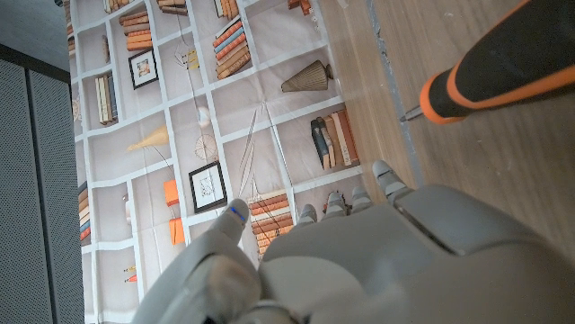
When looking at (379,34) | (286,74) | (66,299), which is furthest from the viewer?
(66,299)

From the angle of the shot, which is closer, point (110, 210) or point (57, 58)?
point (110, 210)

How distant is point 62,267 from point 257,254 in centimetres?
130.1

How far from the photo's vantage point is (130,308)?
54.2 cm

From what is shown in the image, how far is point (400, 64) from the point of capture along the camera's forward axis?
21.5cm

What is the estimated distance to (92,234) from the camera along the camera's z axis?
1.960 feet

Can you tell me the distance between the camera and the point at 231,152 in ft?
1.775

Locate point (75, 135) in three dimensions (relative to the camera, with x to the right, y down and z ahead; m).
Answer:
(-0.683, -0.096, 0.658)

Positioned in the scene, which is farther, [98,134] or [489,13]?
[98,134]

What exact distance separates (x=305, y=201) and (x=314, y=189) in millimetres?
35

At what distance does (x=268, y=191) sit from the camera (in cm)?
51.3

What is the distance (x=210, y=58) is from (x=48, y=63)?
40.52 inches

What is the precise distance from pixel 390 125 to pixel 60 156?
157.6cm

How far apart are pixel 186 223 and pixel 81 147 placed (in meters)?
0.453

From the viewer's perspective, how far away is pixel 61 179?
109.0 centimetres

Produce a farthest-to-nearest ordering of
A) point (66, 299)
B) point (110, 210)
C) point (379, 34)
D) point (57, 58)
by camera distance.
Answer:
point (66, 299) → point (57, 58) → point (110, 210) → point (379, 34)

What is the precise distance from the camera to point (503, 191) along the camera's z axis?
0.422 ft

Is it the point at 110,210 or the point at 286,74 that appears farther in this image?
the point at 110,210

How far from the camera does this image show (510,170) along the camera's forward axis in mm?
121

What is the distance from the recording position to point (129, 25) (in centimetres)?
66.7

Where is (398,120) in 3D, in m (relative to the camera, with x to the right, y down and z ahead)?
(0.143, -0.054, 0.248)

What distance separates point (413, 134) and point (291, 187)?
321mm

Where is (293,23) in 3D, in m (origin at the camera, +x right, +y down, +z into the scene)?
(0.028, -0.360, 0.546)
